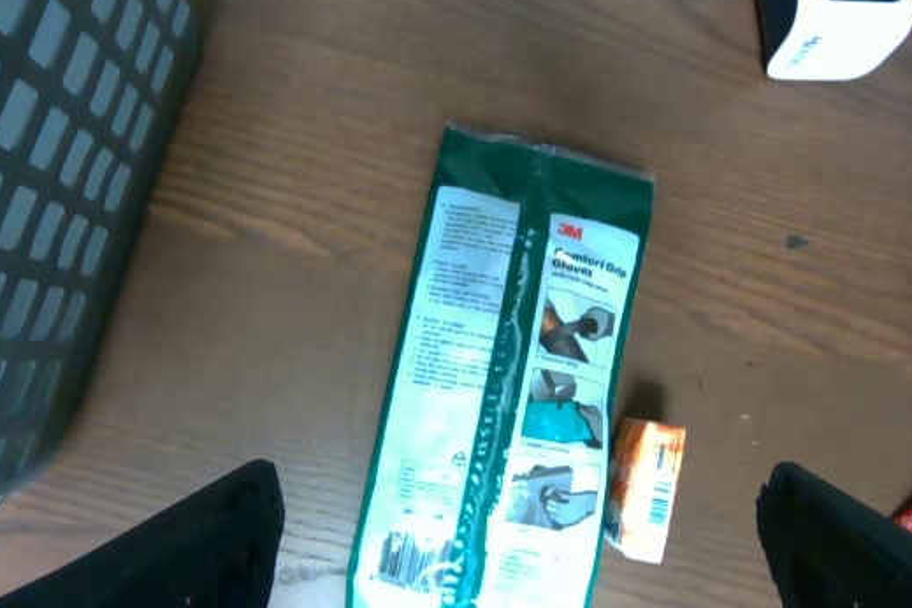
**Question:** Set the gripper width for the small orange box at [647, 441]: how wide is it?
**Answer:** 36 millimetres

